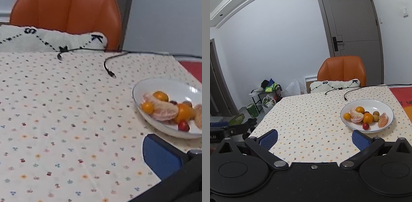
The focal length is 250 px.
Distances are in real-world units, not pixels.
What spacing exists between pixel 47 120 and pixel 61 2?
2.453 feet

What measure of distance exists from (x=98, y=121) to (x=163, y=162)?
0.367m

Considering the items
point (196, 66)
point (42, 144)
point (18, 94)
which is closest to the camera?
point (42, 144)

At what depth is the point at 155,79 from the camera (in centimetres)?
59.2

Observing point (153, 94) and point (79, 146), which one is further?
point (153, 94)

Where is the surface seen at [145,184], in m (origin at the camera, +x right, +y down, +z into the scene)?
(0.071, 0.128, 0.374)

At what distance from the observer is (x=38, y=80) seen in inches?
22.33

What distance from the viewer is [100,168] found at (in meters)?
0.385

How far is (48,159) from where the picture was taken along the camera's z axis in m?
0.380

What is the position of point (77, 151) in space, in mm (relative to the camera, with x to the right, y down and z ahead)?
(-37, 82, 406)

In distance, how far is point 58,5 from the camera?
1040mm

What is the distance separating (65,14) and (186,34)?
2.518 ft

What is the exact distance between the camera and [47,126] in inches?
17.53

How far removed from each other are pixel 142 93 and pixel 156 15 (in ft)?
4.304

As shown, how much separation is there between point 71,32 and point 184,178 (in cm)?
107.1

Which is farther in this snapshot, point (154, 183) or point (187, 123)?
point (187, 123)

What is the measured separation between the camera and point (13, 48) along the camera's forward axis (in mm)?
927

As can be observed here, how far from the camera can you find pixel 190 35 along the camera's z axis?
4.600 ft

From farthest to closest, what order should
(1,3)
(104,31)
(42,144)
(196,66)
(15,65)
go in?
(1,3) → (104,31) → (196,66) → (15,65) → (42,144)

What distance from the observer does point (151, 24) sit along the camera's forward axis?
1.758 meters

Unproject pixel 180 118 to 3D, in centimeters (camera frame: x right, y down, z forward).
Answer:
(16.1, 3.7, 49.6)

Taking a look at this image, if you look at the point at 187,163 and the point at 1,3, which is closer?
the point at 187,163

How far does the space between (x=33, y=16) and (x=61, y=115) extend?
69.4 centimetres
